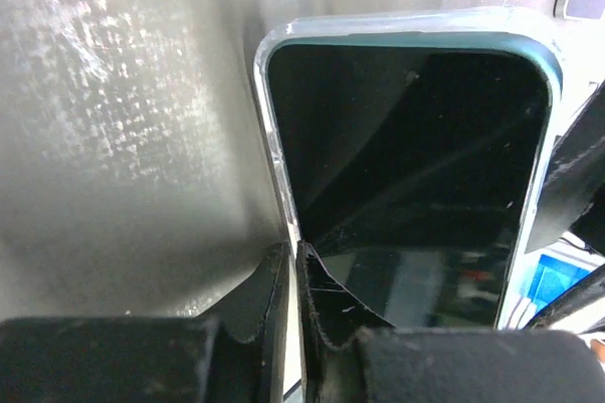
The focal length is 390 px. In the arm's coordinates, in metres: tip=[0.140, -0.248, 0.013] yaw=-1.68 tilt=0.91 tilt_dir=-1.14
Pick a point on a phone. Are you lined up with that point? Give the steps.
Phone: at (409, 138)
Where the gripper would land if it went straight down: (283, 248)
Offset right in the picture ≈ 0.010 m
Offset up in the picture ≈ 0.049 m
Picture right, in the arm's axes = (cos(yaw), sin(yaw)) = (cos(-1.68), sin(-1.68)) = (-0.109, -0.994)
Picture up, in the arm's axes = (-sin(yaw), cos(yaw)) = (0.994, -0.109)
Move = offset right · picture right + offset up · picture up = 0.010 · (-0.109, -0.994) + 0.049 · (0.994, -0.109) = (0.048, -0.015) m
New position = tip + move = (0.140, -0.248) + (0.048, -0.015) = (0.188, -0.263) m
Distance to move = √(0.048² + (-0.015)²) = 0.050 m
Lined up (within 0.02 m)? 0.050 ≥ 0.02, so no
